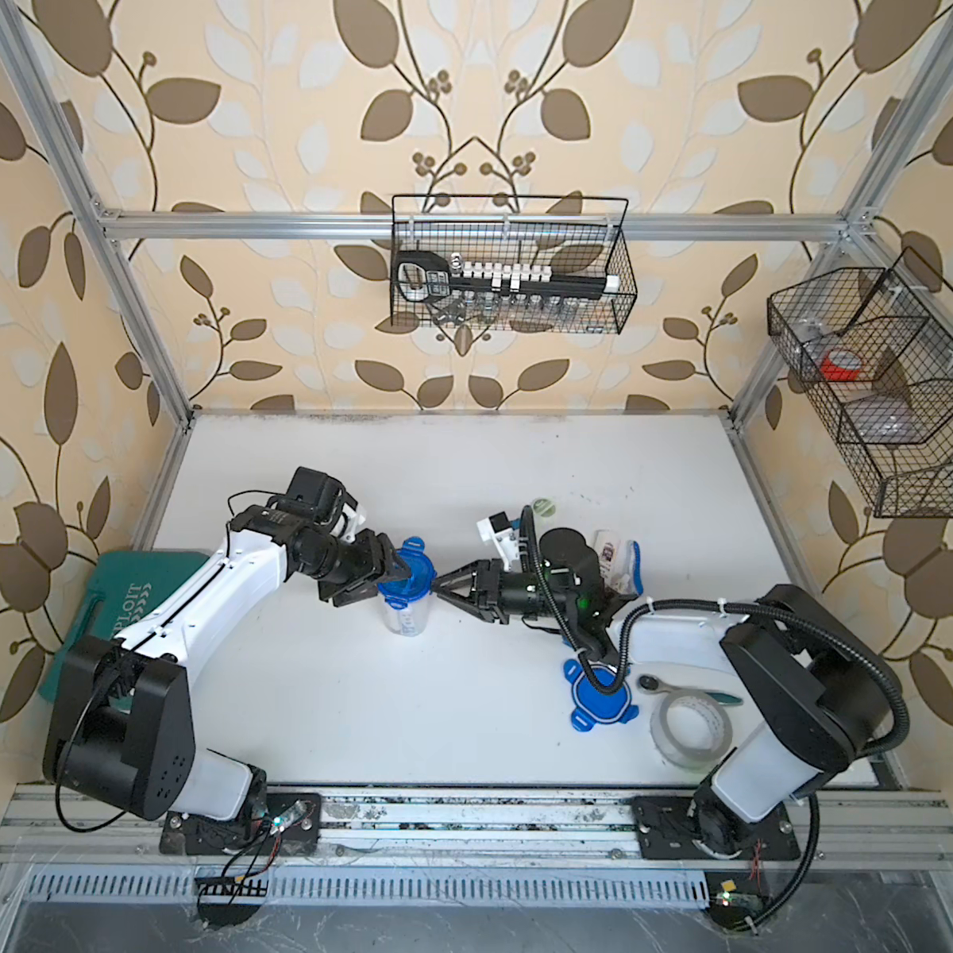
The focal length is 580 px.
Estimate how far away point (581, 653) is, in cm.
68.3
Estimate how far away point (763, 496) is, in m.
1.137
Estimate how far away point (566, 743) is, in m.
0.824
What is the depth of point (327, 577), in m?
0.729
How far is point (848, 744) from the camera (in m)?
0.447
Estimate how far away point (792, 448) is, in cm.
112.1
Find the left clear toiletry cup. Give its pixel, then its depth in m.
(410, 621), 0.871 m
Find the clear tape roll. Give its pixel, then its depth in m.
(691, 730), 0.831 m
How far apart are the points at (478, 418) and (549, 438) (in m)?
0.153
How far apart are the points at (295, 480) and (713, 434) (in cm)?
90.4
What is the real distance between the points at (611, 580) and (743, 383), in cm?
55.0
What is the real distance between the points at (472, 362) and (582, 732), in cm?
68.9
